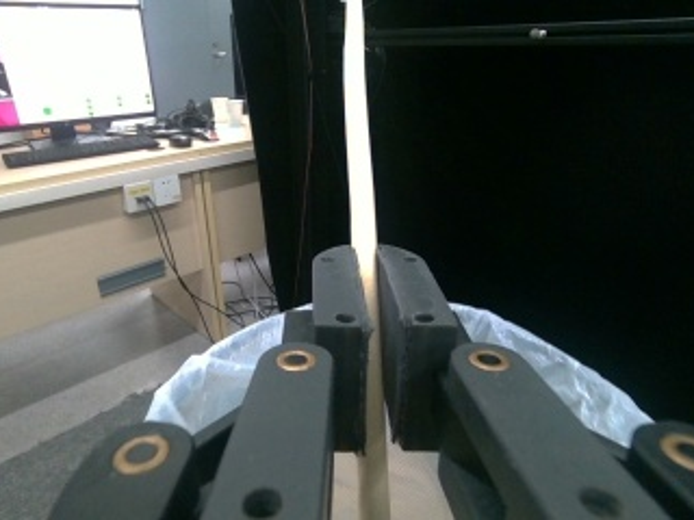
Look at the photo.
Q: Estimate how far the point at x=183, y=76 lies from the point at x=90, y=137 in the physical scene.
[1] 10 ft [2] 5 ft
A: [1] 10 ft
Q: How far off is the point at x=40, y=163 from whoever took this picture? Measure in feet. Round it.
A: 4 ft.
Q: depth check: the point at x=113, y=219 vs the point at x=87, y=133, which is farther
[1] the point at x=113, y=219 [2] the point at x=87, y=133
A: [2] the point at x=87, y=133
